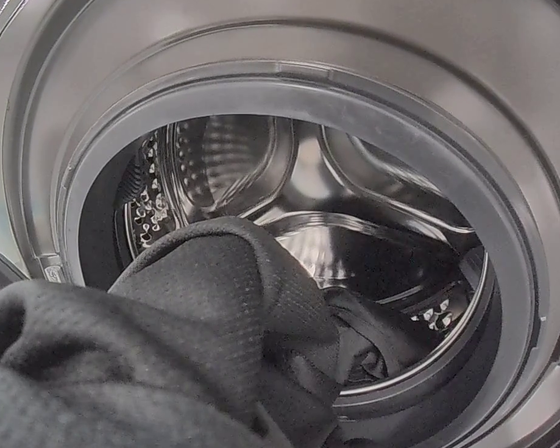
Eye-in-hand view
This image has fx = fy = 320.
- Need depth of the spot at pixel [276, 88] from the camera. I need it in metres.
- 0.120 m
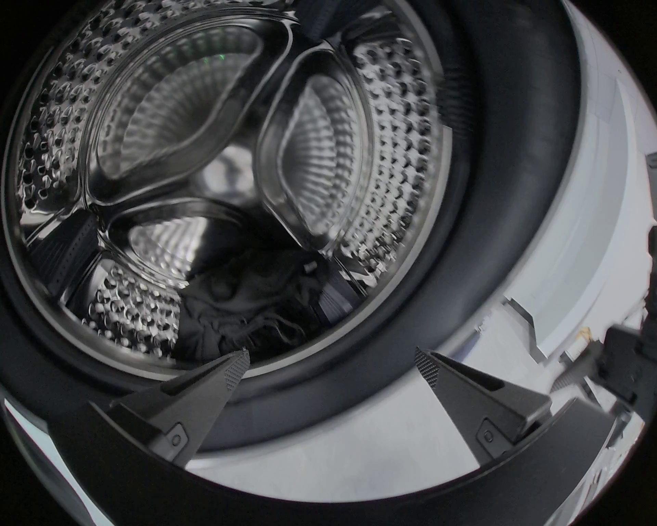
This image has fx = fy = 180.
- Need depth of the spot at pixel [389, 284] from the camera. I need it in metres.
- 0.168 m
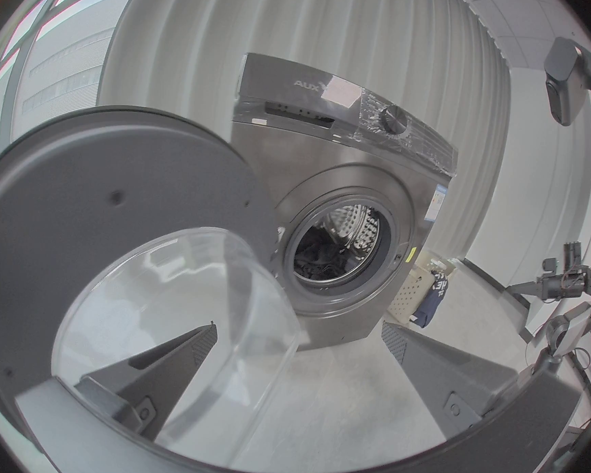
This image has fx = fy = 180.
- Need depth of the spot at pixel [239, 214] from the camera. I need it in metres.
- 0.183 m
